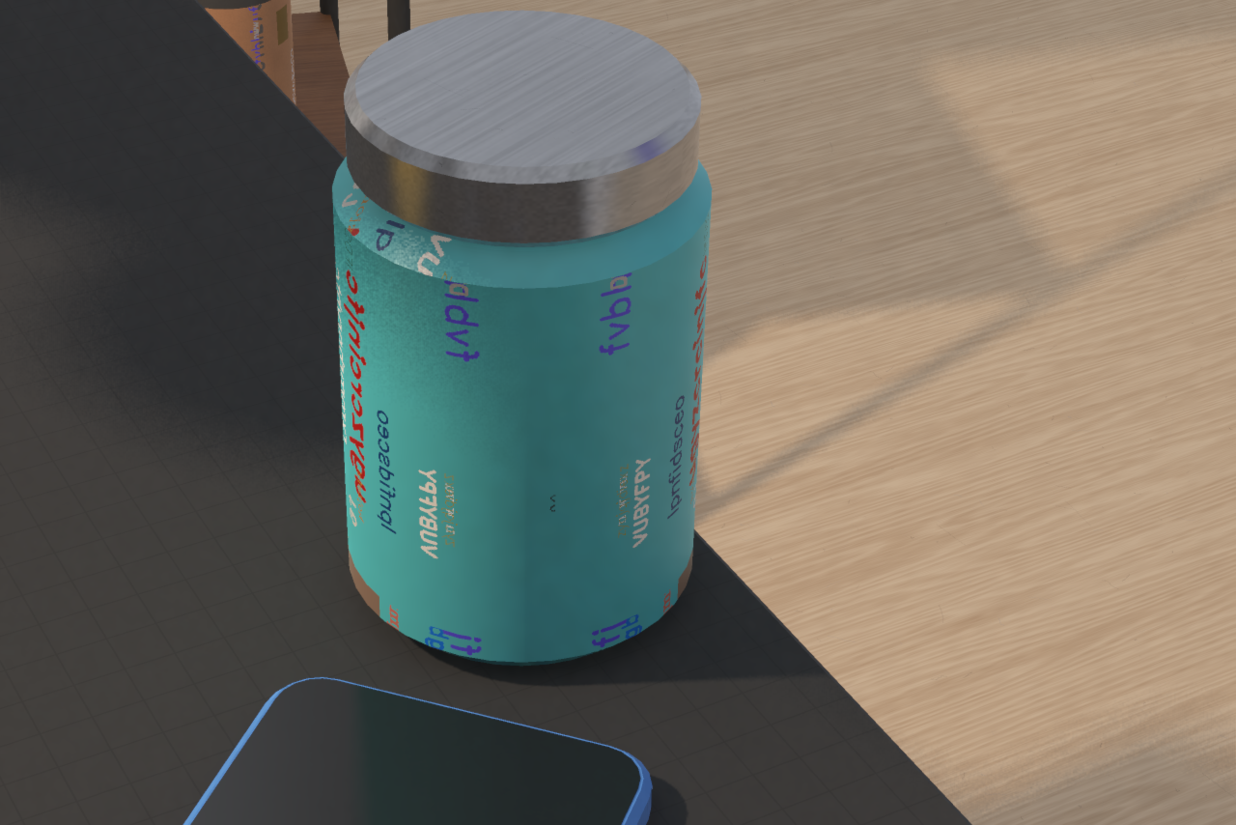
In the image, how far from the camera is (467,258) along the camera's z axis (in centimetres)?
41.7

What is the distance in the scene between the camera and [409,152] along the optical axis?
0.412m

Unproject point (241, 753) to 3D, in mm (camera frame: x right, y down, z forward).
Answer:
(-64, 58, 436)

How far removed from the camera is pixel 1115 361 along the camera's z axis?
172.4 cm

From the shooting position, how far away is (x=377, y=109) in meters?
0.422

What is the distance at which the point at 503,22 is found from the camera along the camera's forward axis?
45.0 cm

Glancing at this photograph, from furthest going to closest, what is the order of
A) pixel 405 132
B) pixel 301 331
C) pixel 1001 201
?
pixel 1001 201
pixel 301 331
pixel 405 132

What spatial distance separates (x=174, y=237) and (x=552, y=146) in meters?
0.200

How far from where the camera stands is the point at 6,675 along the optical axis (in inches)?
18.24

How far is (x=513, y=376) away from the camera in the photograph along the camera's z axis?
425mm

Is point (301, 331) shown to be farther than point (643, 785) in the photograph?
Yes

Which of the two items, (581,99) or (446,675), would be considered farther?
(446,675)

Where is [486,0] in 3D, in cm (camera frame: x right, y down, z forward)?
(-11.1, -34.8, 215.4)

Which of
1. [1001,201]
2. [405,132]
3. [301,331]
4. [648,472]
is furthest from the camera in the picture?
[1001,201]

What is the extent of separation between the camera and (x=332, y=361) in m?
0.550

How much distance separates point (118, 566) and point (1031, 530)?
1.133m

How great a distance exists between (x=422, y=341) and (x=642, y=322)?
0.037 m

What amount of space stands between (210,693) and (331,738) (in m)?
0.033

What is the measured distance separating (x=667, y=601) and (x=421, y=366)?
0.074 m

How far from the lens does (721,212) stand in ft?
6.149

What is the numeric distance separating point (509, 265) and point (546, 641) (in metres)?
0.078

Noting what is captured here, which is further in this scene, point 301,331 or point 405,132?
point 301,331

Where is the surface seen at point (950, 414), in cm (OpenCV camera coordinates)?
(21.7, 0.2, 166.7)
